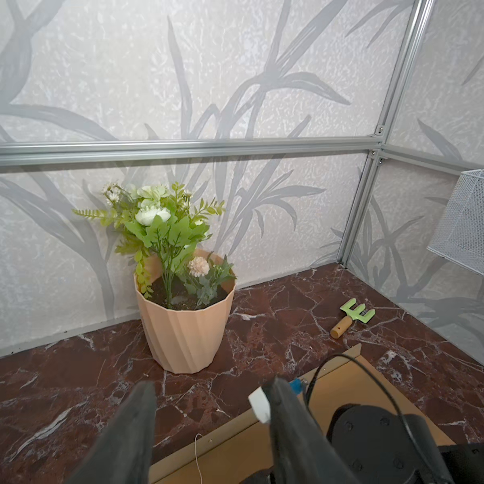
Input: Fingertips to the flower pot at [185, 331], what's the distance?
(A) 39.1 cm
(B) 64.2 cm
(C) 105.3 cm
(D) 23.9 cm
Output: (A)
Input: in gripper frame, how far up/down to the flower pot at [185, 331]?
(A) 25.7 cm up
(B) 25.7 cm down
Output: (B)
